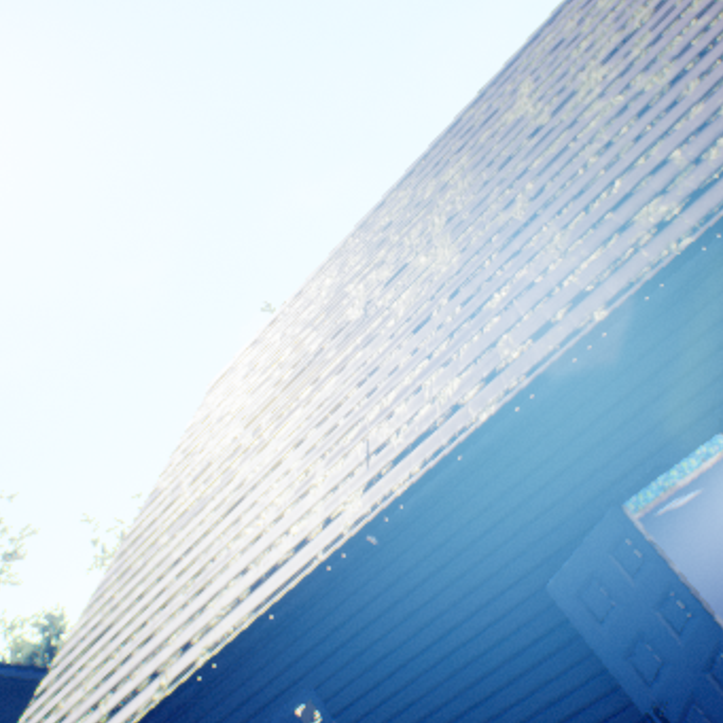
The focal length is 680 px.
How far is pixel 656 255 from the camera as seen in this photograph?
5297 millimetres

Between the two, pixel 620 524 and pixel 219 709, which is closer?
pixel 620 524

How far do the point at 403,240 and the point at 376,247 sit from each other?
37.6 inches

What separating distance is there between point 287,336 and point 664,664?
8.32 metres

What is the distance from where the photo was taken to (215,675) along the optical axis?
310 inches

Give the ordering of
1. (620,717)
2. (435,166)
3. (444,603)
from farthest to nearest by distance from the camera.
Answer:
(435,166)
(444,603)
(620,717)

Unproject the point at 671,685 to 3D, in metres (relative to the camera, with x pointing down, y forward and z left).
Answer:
(2.36, 5.21, -2.32)

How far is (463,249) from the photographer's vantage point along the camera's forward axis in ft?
27.3

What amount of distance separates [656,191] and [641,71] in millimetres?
2209

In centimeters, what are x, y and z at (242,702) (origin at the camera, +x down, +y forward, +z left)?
(374, 834, 127)

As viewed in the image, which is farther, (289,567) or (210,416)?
(210,416)

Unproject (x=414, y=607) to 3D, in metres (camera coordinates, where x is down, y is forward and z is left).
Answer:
(2.37, 7.06, -0.57)

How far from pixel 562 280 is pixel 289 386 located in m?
5.54

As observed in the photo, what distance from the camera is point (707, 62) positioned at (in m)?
6.04

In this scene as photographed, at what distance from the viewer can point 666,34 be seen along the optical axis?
22.7ft

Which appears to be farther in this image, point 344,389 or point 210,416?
point 210,416

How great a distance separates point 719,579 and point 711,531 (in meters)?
2.05

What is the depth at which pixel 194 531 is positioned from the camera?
35.1 ft

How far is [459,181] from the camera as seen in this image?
962cm

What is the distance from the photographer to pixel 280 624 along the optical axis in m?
7.41

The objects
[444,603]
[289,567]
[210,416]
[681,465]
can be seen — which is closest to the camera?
[444,603]

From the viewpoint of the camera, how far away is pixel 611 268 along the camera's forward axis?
5.69m

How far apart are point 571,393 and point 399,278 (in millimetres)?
4036
